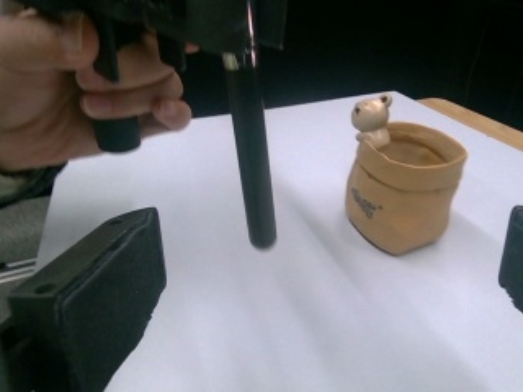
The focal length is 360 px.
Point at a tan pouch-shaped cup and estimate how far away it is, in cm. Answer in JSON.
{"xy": [404, 178], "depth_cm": 23.3}
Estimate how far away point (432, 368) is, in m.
0.194
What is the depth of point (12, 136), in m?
0.203
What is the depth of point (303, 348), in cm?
20.2
